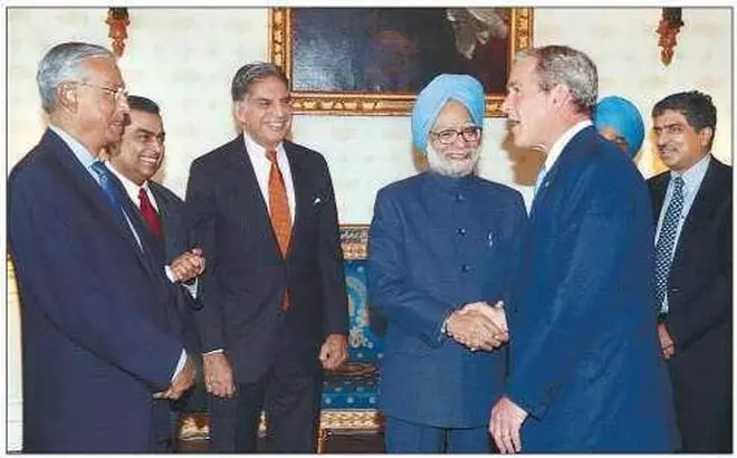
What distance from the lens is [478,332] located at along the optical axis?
3.43 metres

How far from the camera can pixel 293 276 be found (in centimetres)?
403

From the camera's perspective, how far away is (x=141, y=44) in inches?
220

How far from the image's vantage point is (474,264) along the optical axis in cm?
355

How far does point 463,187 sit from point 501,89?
89.9 inches

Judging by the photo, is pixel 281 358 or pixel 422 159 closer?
pixel 281 358

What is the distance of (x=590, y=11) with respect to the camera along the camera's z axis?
5.91m

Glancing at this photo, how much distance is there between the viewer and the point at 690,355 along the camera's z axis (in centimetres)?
397

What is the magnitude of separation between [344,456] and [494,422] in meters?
1.27

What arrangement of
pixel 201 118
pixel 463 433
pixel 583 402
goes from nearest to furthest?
pixel 583 402
pixel 463 433
pixel 201 118

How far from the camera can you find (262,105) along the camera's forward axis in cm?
405

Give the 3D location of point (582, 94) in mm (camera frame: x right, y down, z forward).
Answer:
(678, -427, 3166)

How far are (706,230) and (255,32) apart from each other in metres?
2.84

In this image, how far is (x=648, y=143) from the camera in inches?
229

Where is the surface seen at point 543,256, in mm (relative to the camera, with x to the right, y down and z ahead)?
(524, 82, 2992)

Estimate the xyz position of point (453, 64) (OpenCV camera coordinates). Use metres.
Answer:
(0.49, -0.94, 5.71)

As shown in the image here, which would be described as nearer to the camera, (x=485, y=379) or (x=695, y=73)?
(x=485, y=379)

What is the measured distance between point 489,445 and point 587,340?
33.5 inches

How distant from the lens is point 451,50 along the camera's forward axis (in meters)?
5.72

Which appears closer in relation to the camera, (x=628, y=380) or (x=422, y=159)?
(x=628, y=380)

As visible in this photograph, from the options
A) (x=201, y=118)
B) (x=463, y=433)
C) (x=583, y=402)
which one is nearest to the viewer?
(x=583, y=402)

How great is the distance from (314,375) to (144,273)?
3.32ft

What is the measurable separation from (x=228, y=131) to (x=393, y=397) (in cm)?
260
